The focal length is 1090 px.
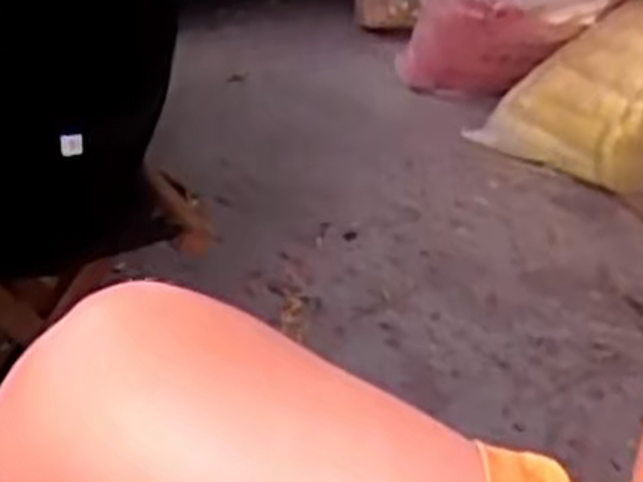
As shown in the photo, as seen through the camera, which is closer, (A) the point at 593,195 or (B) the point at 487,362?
(B) the point at 487,362

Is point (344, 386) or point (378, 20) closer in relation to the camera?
point (344, 386)

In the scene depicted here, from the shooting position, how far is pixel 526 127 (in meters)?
1.604

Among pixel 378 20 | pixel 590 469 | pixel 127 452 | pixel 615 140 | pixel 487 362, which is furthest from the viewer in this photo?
pixel 378 20

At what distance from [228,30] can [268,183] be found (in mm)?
367

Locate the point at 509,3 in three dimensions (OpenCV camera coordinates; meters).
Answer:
(0.260, -0.330, 1.527)

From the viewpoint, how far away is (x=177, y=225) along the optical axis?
941mm

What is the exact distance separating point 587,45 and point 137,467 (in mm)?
1282

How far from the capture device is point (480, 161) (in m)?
1.604

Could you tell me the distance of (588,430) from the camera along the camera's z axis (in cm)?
121.8

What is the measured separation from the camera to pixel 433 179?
1.556 metres

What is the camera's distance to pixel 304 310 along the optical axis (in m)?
1.333

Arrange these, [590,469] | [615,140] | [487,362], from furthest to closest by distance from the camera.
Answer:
[615,140], [487,362], [590,469]

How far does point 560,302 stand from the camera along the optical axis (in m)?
1.388

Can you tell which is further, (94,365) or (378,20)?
(378,20)

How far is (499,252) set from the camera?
145.3cm

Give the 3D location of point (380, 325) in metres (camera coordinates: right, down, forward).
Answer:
(0.070, 0.101, 1.326)

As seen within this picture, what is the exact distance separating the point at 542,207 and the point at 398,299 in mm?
304

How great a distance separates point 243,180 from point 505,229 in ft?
1.194

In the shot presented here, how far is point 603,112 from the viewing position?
1.503 m

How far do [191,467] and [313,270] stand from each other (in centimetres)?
97.0

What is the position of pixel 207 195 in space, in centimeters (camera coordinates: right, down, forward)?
(-15.4, -6.1, 145.6)

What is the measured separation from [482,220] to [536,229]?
0.242ft
